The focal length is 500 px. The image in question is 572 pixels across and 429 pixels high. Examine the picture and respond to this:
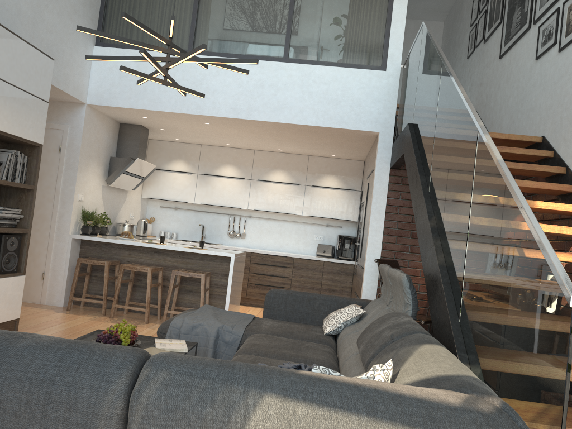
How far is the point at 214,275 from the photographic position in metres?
5.87

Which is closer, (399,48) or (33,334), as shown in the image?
(33,334)

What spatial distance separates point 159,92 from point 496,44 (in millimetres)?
4145

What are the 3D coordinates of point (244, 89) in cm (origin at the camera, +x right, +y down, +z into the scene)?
(-47, -145, 572)

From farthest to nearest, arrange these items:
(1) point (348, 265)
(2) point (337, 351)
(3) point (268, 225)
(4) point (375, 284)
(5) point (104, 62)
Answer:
(3) point (268, 225) → (1) point (348, 265) → (5) point (104, 62) → (4) point (375, 284) → (2) point (337, 351)

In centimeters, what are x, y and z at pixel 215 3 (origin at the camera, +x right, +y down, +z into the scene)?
(-83, -250, 585)

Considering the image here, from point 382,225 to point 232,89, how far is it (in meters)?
2.32

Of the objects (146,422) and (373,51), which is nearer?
(146,422)

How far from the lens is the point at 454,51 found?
27.6 feet

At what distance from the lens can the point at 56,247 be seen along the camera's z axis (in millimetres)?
5810

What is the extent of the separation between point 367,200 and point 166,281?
105 inches

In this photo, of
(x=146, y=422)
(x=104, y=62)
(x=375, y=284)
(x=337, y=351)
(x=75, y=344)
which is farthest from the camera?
(x=104, y=62)

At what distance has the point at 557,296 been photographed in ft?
4.65

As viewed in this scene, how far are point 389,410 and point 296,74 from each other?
4.90m

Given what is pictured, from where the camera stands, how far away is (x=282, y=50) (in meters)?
5.75

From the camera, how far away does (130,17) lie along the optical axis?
9.16 feet

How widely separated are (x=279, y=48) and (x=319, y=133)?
1.10m

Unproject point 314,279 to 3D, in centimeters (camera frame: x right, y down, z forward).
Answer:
(43, 96, 736)

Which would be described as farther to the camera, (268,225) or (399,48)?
(268,225)

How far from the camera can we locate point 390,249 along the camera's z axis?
5.51 m

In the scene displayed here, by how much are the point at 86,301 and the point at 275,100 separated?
10.3 ft

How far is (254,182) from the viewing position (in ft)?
25.5

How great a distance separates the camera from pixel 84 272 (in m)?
6.00
